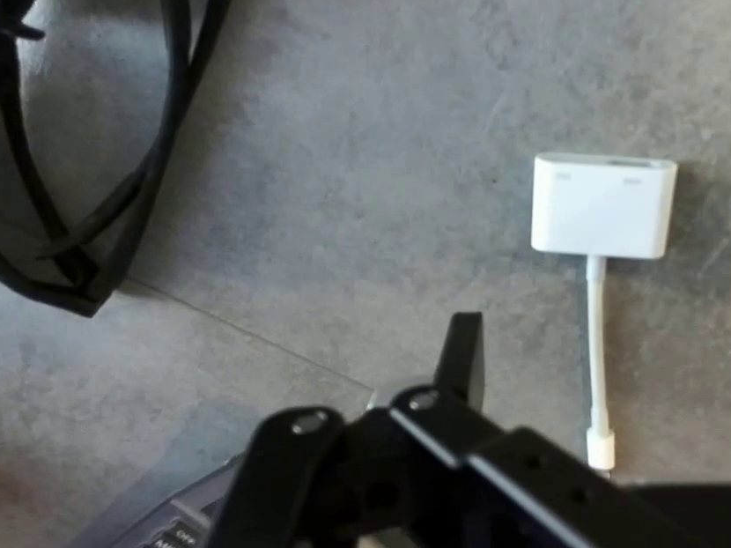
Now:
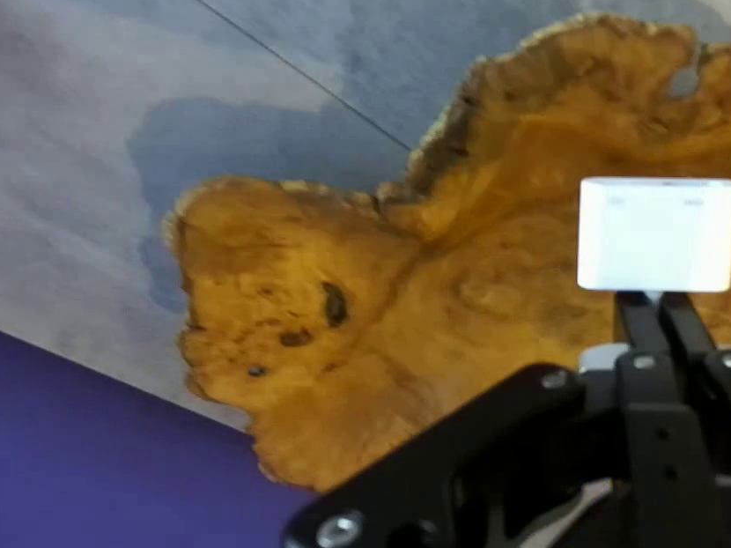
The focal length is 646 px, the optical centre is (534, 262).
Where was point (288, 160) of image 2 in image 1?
out of view
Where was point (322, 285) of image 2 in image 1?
out of view
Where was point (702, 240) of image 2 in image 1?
moved
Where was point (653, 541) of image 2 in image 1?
on the gripper
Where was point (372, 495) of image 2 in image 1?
on the gripper
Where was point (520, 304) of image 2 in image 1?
out of view
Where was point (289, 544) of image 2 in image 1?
on the gripper
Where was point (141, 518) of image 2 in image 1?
out of view
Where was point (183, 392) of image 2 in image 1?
out of view
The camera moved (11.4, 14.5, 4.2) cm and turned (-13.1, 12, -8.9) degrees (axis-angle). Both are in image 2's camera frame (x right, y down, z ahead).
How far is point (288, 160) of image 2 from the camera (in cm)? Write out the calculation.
In image 1: out of view, so can't triangulate
Depth ≈ 26.6 cm
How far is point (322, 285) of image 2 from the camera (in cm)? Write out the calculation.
In image 1: out of view, so can't triangulate
Depth ≈ 26.7 cm
